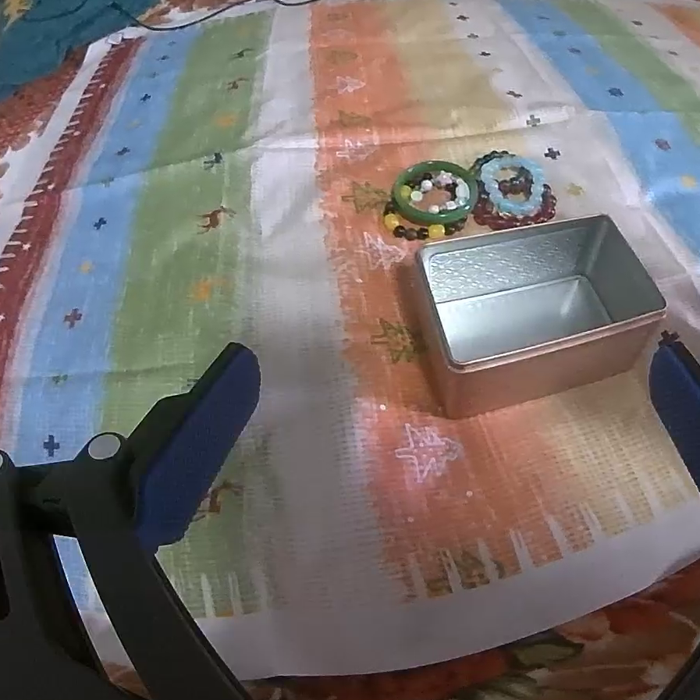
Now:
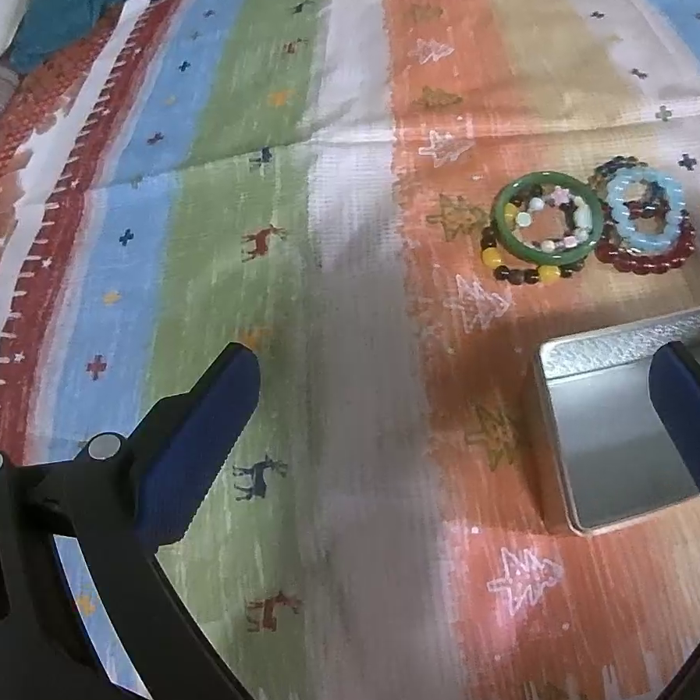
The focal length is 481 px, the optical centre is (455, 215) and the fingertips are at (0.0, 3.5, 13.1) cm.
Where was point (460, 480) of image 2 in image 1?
[368, 369]
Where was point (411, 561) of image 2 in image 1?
[331, 436]
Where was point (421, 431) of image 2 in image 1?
[337, 337]
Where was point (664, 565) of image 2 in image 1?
[551, 440]
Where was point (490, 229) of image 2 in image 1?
[391, 203]
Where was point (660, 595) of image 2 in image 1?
[551, 465]
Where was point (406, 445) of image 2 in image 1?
[325, 351]
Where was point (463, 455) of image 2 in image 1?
[370, 351]
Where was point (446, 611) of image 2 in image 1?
[361, 475]
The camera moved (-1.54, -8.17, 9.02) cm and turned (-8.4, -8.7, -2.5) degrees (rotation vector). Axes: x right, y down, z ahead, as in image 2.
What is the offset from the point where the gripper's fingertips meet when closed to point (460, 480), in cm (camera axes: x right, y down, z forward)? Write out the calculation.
Match in image 1: (368, 369)
Lens distortion: too large to triangulate
Depth ~ 22.2 cm
Right of the camera ~ 0.3 cm
Down from the camera ~ 13.7 cm
Offset = (right, down, depth) - fingertips = (0.3, 13.7, 22.2) - (0.0, 3.5, 13.1) = (0.3, 10.2, 9.1) cm
Between the fingers? no
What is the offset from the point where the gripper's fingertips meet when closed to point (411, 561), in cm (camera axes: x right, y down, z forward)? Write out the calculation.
Match in image 1: (331, 436)
Lens distortion: too large to triangulate
Depth ~ 19.4 cm
Right of the camera ~ -2.2 cm
Down from the camera ~ 17.3 cm
Offset = (right, down, depth) - fingertips = (-2.2, 17.3, 19.4) - (0.0, 3.5, 13.1) = (-2.2, 13.8, 6.3) cm
Between the fingers? no
